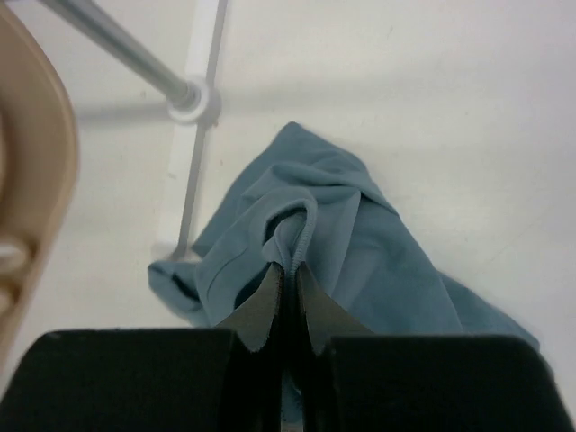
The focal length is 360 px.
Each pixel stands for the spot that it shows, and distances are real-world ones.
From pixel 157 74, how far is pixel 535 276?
0.408 meters

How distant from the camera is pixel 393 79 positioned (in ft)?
1.243

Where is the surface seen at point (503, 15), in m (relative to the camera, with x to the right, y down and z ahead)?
(0.216, -0.214, 0.363)

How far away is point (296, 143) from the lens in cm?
37.9

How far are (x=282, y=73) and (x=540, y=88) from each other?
269 millimetres

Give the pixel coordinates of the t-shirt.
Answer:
[332,243]

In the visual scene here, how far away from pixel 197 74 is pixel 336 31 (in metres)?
0.164

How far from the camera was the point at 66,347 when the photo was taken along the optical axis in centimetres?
3.4

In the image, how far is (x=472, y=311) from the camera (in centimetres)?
32.6

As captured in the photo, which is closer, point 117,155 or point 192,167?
point 192,167

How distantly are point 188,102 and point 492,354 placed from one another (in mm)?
402

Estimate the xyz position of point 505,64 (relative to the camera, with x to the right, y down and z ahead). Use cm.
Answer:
(21.5, -16.1, 35.8)

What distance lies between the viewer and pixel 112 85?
1.470ft

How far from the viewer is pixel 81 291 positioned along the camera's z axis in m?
0.429

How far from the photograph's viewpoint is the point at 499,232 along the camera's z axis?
0.345 metres

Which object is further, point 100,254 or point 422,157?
point 100,254

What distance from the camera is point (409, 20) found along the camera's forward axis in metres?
0.382

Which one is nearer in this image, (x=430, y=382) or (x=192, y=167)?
(x=430, y=382)
